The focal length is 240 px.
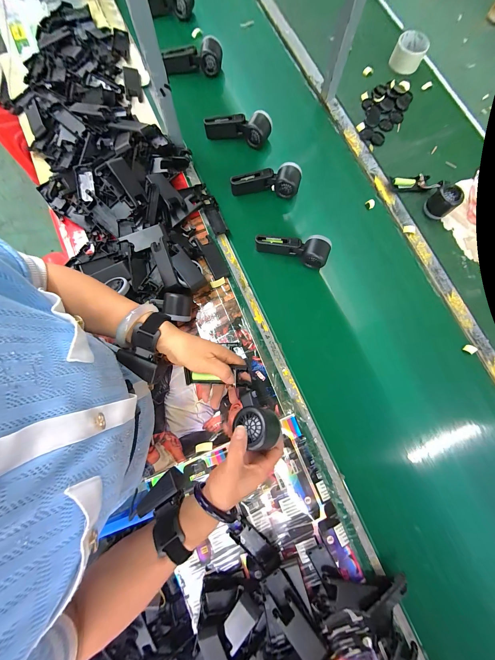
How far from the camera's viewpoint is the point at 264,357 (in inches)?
20.18

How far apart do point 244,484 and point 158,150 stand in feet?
2.242

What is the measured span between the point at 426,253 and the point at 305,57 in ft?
2.130

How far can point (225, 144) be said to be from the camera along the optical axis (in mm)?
651

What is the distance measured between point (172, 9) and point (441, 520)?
147.3 centimetres

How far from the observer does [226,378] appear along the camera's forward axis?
0.340m

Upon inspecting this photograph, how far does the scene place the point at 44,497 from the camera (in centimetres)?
17.7

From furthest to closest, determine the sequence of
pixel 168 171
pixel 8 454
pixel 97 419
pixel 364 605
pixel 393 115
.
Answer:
pixel 393 115 > pixel 168 171 > pixel 364 605 > pixel 97 419 > pixel 8 454

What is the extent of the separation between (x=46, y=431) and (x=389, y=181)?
802 mm

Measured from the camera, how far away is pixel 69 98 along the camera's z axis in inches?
23.43

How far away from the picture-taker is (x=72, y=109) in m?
0.574

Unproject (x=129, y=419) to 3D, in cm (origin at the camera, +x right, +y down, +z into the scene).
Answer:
(-13.8, 10.5, 27.9)

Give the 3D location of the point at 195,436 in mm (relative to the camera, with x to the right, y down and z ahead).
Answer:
(-105, 215, 482)

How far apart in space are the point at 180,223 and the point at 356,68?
655mm

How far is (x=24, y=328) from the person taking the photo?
0.648 feet

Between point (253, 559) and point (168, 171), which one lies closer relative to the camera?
point (253, 559)

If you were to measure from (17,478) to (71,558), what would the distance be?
76 mm

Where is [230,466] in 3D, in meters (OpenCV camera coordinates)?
(-0.022, 0.176, 0.308)

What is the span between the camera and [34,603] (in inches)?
6.15

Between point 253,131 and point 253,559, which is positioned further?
point 253,131

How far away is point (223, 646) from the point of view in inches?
15.81

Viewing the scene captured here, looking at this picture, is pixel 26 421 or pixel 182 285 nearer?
pixel 26 421

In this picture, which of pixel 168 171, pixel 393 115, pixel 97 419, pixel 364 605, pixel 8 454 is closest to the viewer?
pixel 8 454
